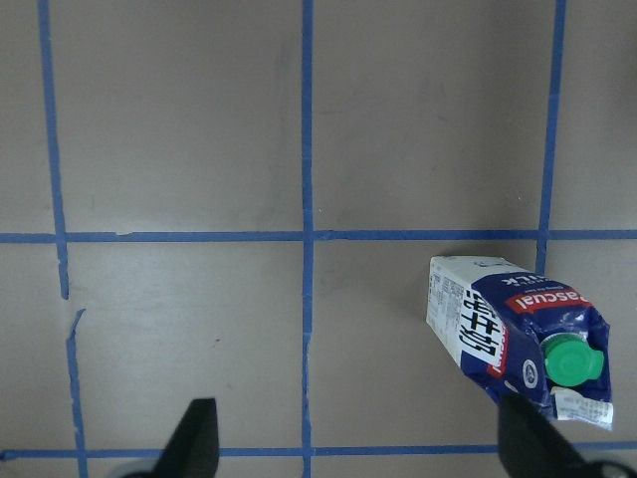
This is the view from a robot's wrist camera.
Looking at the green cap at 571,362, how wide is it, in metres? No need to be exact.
About 0.04 m, judging by the image.
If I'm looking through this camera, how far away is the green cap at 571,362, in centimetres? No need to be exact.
The green cap at 571,362 sits about 29 cm away.
